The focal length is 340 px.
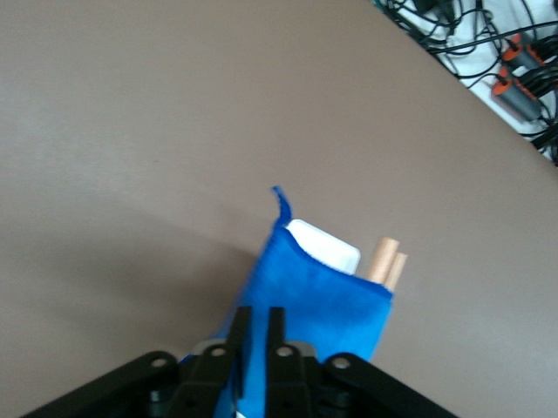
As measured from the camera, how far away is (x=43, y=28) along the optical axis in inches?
11.91

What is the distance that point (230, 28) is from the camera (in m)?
0.375

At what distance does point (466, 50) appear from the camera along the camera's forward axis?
20.81 inches

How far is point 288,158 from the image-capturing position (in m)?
0.402

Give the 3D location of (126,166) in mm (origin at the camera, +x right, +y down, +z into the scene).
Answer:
(-152, -45, 329)

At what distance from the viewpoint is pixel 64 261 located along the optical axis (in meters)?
0.306

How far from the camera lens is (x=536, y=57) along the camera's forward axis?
1.743 feet

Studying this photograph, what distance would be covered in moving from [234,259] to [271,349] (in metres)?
0.256

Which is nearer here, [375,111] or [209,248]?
[209,248]

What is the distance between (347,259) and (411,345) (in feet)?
0.575

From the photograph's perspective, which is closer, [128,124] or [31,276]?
[31,276]

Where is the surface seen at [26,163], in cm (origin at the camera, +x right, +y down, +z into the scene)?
(-22.5, -4.4, 29.6)

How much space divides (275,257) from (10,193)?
0.827ft

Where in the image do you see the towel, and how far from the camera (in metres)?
[323, 300], 0.204 metres

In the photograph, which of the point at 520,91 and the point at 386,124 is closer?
the point at 386,124

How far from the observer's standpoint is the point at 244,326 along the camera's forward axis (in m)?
0.141

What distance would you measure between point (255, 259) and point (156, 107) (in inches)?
7.56

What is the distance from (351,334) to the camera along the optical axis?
0.687 feet
